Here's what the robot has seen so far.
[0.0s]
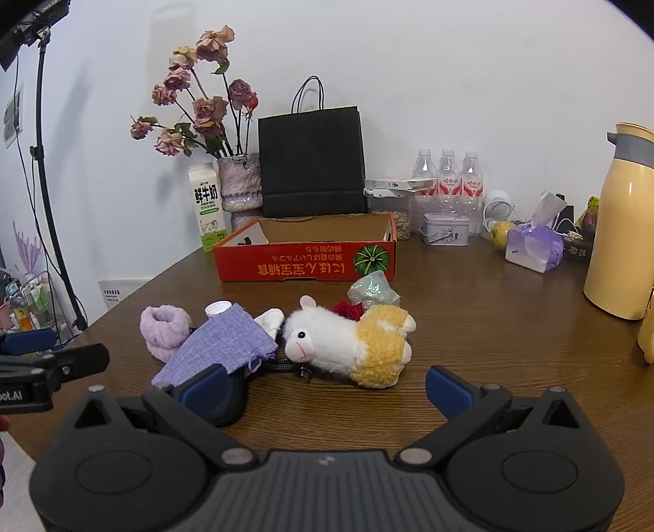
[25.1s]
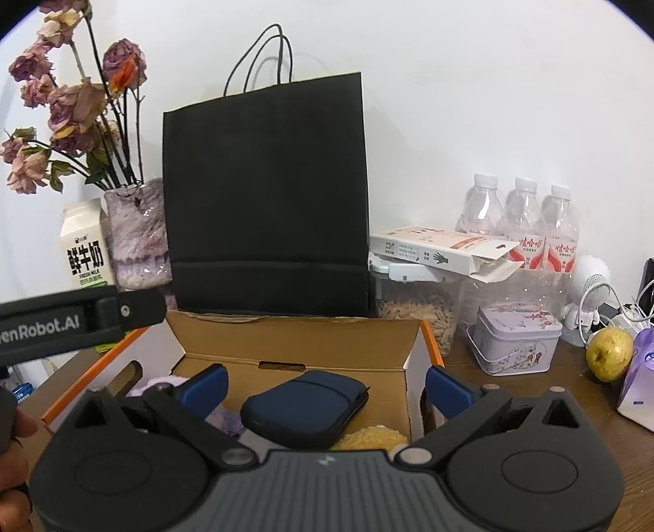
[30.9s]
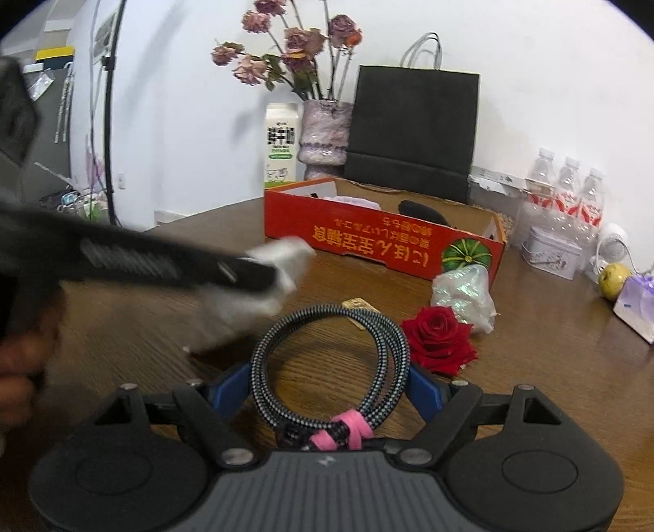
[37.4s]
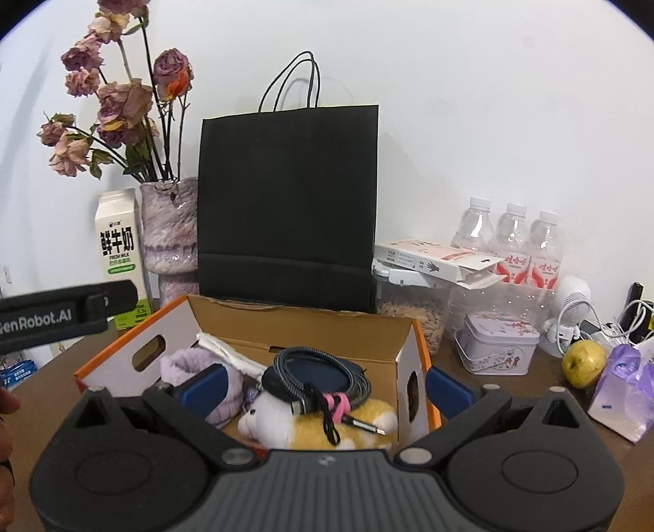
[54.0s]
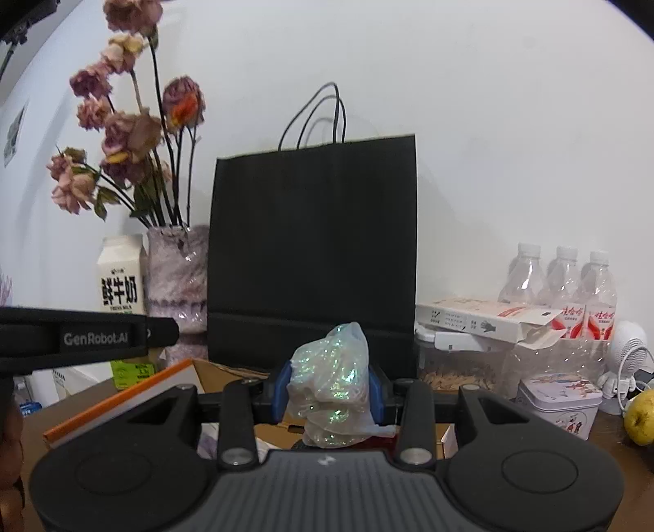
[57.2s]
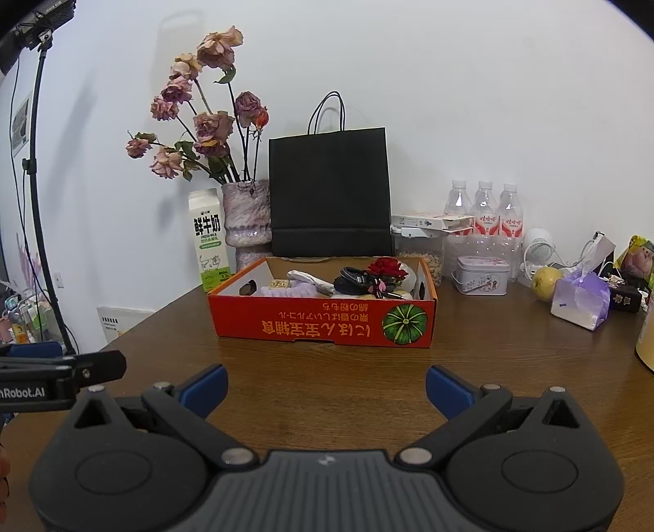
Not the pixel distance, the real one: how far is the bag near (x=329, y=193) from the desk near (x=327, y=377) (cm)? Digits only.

38.2

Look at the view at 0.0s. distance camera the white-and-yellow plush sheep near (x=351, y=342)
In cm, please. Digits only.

26.3

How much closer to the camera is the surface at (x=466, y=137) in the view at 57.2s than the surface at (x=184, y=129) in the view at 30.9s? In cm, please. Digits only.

35.2

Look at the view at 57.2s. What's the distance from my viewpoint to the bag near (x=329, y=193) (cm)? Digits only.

58.7

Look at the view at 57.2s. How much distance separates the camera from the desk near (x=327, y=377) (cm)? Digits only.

35.2

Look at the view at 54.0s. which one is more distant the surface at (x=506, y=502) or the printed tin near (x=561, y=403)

printed tin near (x=561, y=403)

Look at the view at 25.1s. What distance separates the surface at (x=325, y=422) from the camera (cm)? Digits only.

19.4

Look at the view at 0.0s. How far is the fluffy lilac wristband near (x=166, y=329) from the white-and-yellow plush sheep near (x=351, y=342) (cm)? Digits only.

21.3

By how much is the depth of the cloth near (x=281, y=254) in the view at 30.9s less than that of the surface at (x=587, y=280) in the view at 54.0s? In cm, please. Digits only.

13.2

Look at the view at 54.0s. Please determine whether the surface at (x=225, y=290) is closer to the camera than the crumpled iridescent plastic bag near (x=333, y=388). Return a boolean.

False

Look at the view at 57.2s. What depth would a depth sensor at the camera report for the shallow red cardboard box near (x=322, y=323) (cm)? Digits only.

40.8

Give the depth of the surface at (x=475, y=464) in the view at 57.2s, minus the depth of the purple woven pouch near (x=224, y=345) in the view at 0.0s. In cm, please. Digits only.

-24.5

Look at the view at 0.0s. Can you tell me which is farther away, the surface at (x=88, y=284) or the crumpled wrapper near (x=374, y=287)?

surface at (x=88, y=284)

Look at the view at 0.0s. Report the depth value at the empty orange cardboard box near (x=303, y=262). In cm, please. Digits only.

51.1

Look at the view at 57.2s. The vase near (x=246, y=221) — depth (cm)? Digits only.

63.6

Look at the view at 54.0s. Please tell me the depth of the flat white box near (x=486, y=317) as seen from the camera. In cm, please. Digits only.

26.6

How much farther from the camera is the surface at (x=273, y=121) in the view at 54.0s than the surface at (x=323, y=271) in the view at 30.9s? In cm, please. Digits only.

7.5

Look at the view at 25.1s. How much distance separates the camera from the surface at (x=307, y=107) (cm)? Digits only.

26.1

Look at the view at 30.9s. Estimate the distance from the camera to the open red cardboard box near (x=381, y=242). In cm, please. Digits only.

36.2

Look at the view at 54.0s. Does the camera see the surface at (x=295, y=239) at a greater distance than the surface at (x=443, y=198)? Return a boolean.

False

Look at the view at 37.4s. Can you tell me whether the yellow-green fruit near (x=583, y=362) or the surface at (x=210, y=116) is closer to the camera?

yellow-green fruit near (x=583, y=362)

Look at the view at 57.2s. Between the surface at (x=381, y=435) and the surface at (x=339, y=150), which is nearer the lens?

surface at (x=381, y=435)

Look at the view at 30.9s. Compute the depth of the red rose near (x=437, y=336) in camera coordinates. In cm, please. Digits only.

19.8

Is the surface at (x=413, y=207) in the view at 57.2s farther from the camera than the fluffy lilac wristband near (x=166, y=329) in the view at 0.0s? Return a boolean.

True

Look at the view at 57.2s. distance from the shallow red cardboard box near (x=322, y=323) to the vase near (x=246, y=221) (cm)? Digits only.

34.7

